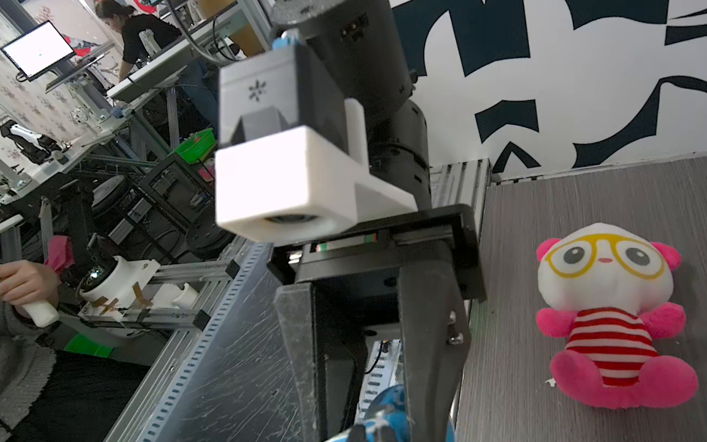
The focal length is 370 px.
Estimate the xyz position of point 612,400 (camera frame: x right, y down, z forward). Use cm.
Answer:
(23.7, 15.3, 31.3)

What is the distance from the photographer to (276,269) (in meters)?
0.189

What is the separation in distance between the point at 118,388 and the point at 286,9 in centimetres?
89.9

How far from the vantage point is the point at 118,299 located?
2.733ft

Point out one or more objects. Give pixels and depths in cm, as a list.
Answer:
- striped pink doll (612,322): 32.8 cm

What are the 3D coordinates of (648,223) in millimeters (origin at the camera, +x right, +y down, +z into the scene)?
(383, 3, 447)

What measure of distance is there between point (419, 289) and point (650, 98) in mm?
593

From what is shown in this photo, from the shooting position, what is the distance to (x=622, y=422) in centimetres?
32.9

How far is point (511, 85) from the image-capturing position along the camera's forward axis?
585 millimetres

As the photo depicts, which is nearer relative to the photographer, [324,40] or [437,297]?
[437,297]

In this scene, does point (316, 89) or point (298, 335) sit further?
point (298, 335)

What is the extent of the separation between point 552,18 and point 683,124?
10.08 inches

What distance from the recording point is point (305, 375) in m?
0.153

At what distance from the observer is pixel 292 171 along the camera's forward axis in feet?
0.323

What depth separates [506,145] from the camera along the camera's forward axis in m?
0.659

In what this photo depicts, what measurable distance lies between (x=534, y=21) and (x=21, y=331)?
113.1 cm

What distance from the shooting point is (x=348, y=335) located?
188 millimetres
